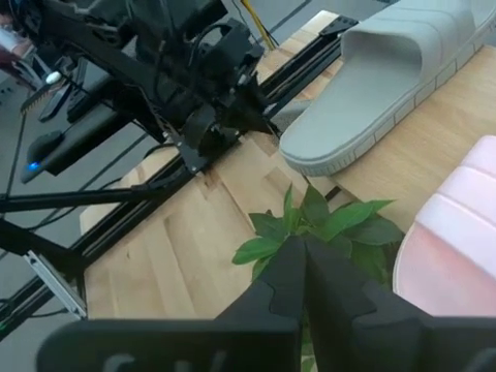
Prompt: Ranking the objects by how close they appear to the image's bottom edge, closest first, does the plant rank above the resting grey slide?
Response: yes

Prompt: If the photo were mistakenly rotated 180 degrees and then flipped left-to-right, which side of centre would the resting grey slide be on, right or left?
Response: right

